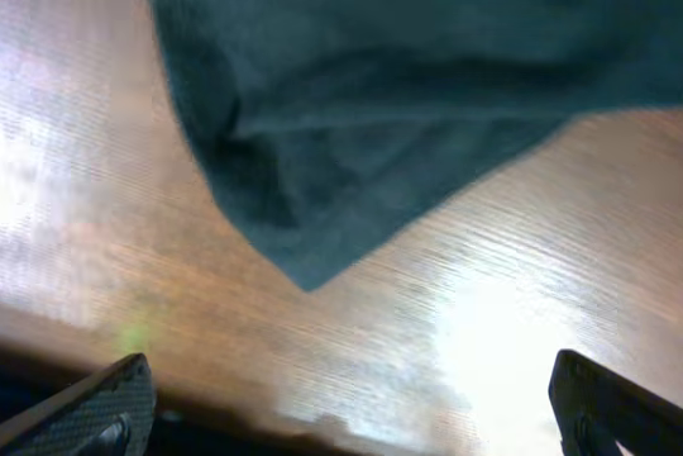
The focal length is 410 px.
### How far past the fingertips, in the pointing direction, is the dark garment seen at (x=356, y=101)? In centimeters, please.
7.7

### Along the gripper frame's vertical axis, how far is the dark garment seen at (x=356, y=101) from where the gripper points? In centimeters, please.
up 4.9

